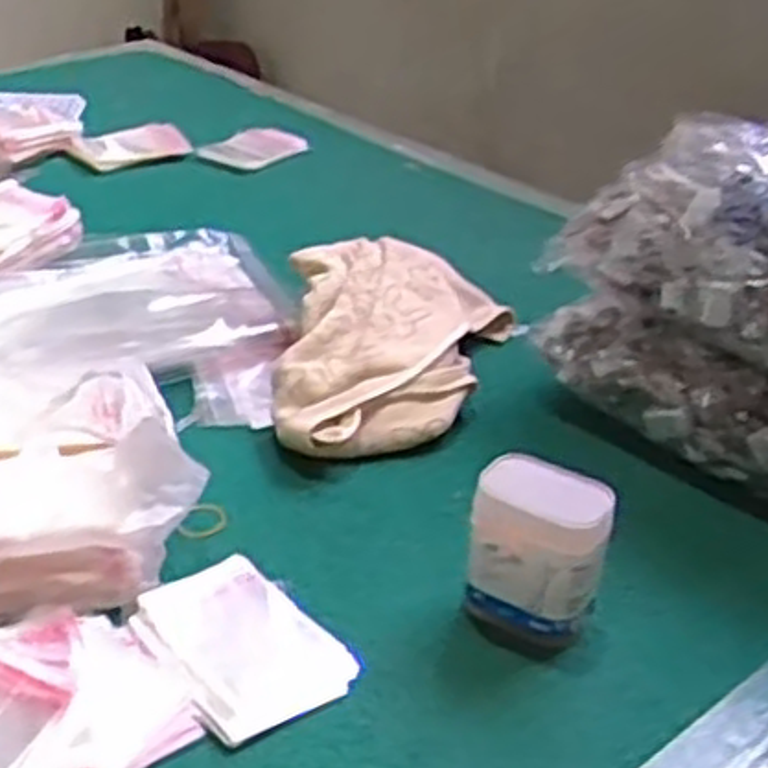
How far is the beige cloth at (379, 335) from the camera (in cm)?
81.6
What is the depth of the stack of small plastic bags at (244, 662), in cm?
60.6
